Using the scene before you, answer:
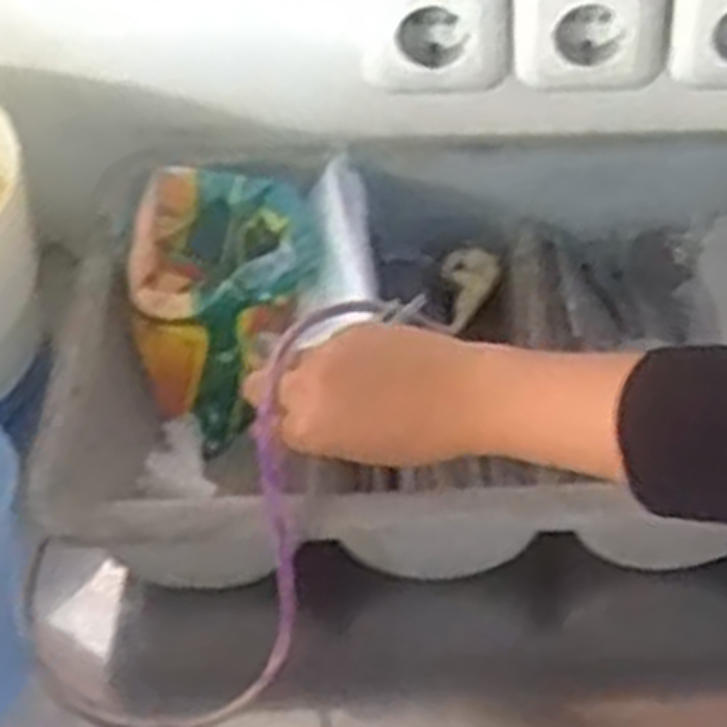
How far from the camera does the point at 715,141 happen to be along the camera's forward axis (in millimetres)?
835

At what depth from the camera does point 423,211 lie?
2.628 ft

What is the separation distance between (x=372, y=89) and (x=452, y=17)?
69mm

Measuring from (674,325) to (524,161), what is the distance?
15.4 cm

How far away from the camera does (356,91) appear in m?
0.75

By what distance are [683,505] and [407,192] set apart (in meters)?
0.35

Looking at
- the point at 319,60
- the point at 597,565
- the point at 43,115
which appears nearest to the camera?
the point at 597,565

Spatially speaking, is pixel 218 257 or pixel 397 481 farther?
pixel 218 257

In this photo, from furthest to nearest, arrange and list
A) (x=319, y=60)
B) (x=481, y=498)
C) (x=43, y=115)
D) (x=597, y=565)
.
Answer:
(x=43, y=115)
(x=319, y=60)
(x=597, y=565)
(x=481, y=498)

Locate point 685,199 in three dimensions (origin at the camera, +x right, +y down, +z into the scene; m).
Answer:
(0.212, -0.108, 0.827)

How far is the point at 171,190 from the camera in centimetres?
76.0

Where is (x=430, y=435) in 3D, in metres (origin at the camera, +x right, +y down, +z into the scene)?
(0.030, 0.032, 0.571)

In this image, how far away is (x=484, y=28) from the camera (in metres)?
0.69

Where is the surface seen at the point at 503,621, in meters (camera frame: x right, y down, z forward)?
(0.078, 0.143, 0.709)

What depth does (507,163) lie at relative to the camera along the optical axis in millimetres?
819

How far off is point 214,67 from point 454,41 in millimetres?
153

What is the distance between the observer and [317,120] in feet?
2.59

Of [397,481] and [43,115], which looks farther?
[43,115]

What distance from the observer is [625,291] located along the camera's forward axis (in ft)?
2.54

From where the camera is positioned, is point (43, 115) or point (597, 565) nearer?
point (597, 565)

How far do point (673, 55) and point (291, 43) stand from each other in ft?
0.72

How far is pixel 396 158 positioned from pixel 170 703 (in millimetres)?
349

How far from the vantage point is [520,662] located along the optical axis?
72.8cm
